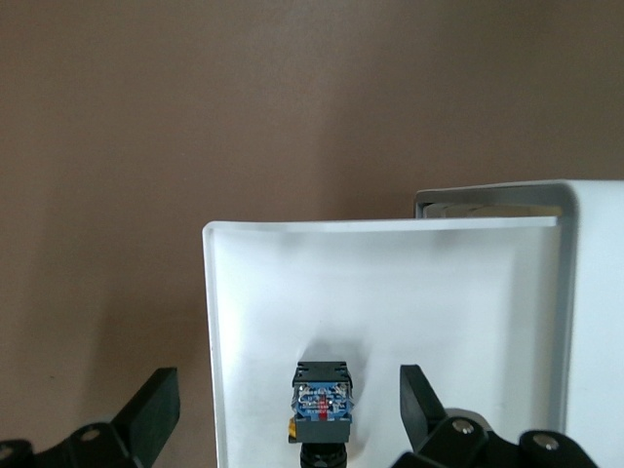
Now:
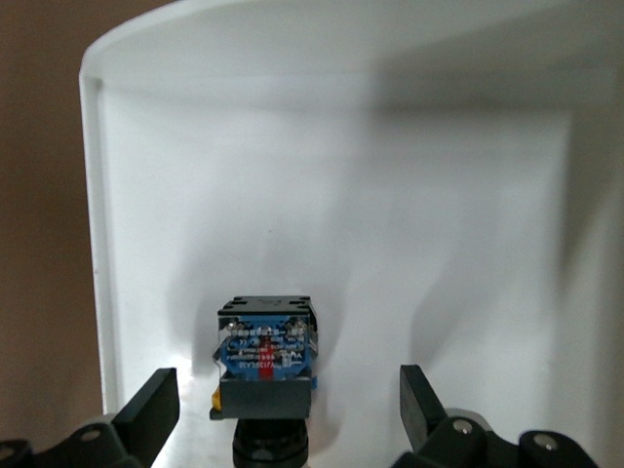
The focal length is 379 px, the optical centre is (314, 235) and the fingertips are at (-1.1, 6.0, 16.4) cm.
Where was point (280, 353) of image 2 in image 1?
[332, 404]
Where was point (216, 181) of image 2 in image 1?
[286, 290]
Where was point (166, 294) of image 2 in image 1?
[253, 361]
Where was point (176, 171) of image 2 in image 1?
[260, 283]
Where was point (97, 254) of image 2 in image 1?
[212, 338]
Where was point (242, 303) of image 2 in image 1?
[305, 370]
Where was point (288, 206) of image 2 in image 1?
[332, 305]
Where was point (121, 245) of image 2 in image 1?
[225, 330]
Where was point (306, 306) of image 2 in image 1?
[346, 374]
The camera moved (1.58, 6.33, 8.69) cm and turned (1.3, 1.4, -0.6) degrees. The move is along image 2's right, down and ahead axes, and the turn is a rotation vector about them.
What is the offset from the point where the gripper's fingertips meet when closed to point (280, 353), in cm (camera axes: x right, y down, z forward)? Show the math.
Same point in image 1: (332, 404)
Lens distortion: small
Corrected for the turn = (332, 404) rotated by (-1.3, -1.4, 0.6) degrees = (321, 414)
Shift in y = 414 − 353 = 61 px
Pixels from centre = 414 − 235 = 179 px
Depth = (focal length × move down − pixels from centre × move ahead) / shift = (379 × 6.33 − 179 × 8.69) / 61 = (2399.07 − 1555.51) / 61 = 843.56 / 61 = 13.8 cm
Right of the camera = (x − centre x) × depth / focal length = (280 − 314) × 13.8 / 379 = -1.2 cm
Down from the camera = (y − centre y) × depth / focal length = (353 − 235) × 13.8 / 379 = 4.3 cm
Offset = (right, down, depth) − fingertips = (-1.2, 4.3, 13.8) − (-1.1, 6.0, 16.4) = (-0.1, -1.7, -2.6) cm
Is that point where the fingertips would close? no
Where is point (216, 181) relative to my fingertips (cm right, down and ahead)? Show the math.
Same point in image 1: (286, 290)
Lens distortion: small
Corrected for the turn = (286, 290) rotated by (-1.3, -1.4, 0.6) degrees = (276, 299)
Shift in y = 299 − 181 = 118 px
Pixels from centre = 299 − 235 = 64 px
Depth = (focal length × move down − pixels from centre × move ahead) / shift = (379 × 6.33 − 64 × 8.69) / 118 = (2399.07 − 556.16) / 118 = 1842.91 / 118 = 15.6 cm
Right of the camera = (x − centre x) × depth / focal length = (216 − 314) × 15.6 / 379 = -4.0 cm
Down from the camera = (y − centre y) × depth / focal length = (181 − 235) × 15.6 / 379 = -2.2 cm
Offset = (right, down, depth) − fingertips = (-4.0, -2.2, 15.6) − (-1.1, 6.0, 16.4) = (-2.9, -8.2, -0.8) cm
Is that point where the fingertips would close? no
